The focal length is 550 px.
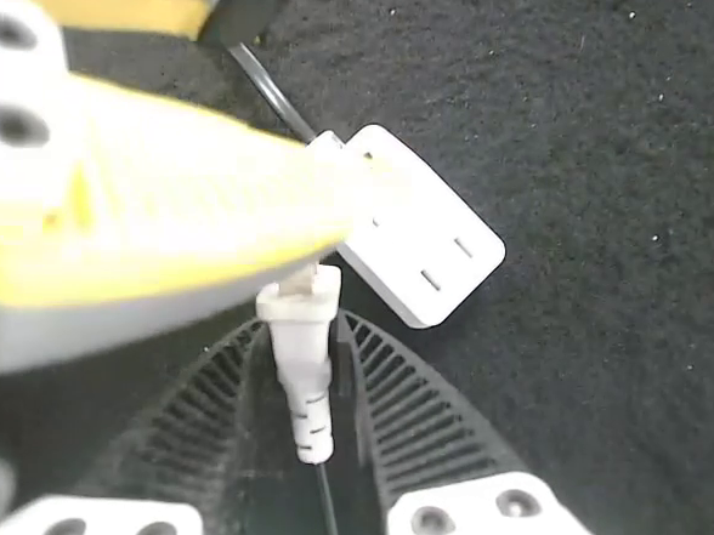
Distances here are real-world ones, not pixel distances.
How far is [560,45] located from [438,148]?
5.2cm

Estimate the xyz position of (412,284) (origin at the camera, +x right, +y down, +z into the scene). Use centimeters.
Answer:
(1.3, 0.4, 13.2)

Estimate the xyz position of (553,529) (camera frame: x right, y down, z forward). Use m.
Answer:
(0.025, 0.034, 0.073)

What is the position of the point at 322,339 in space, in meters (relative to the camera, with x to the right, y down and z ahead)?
(-0.007, 0.015, 0.114)

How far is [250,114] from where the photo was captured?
156 millimetres

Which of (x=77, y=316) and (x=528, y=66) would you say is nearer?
(x=77, y=316)

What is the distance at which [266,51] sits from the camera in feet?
0.52

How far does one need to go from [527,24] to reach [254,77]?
0.279ft

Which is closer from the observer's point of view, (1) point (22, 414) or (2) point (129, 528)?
(2) point (129, 528)

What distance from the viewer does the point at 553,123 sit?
164mm

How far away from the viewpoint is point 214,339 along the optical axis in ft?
0.47

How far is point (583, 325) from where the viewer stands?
15.4 cm

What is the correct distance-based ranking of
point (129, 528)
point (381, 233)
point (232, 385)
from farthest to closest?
point (381, 233) → point (232, 385) → point (129, 528)

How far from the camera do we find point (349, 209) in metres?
0.07

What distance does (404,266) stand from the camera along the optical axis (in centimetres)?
13.3

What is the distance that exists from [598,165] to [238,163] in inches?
5.28

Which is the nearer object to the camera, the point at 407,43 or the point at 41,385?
the point at 41,385

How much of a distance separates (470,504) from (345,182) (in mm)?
47

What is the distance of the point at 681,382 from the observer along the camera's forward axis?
15.4cm

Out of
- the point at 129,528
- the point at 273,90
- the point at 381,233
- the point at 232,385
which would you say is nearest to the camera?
the point at 129,528

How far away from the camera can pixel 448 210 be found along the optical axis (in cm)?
13.6

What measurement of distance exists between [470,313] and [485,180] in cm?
3.9

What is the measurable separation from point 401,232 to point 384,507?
0.232 feet
